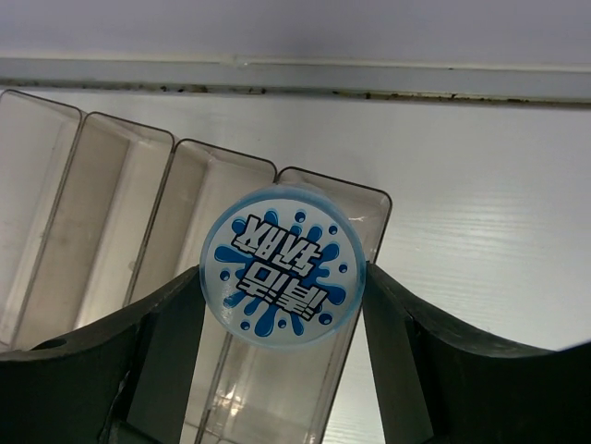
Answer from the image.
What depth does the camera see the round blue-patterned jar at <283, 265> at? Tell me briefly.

About 5.3 inches from the camera.

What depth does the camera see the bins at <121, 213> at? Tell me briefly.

About 12.8 inches from the camera.

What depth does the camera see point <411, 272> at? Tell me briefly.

About 11.1 inches from the camera.

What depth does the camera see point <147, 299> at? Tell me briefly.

About 4.1 inches from the camera.

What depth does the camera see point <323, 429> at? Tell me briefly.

About 11.0 inches from the camera.

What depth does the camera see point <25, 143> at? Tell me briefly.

About 13.5 inches from the camera.

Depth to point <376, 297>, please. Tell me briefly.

It's roughly 4.7 inches from the lens.

